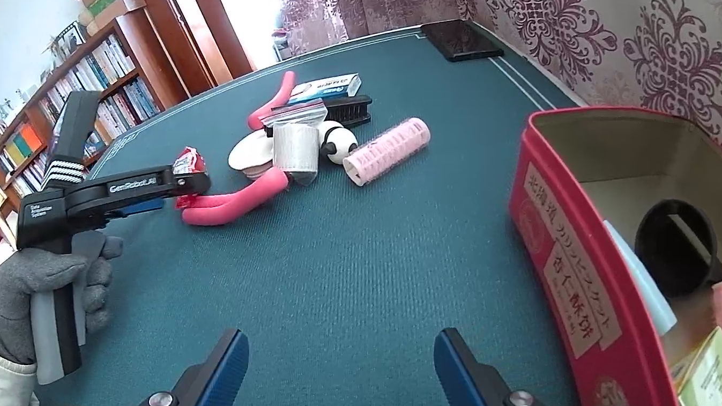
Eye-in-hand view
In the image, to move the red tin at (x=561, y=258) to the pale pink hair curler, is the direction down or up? up
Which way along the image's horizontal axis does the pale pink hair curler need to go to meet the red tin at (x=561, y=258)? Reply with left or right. right
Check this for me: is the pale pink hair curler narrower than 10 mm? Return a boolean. false
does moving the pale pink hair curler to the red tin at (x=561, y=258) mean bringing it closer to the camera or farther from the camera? closer
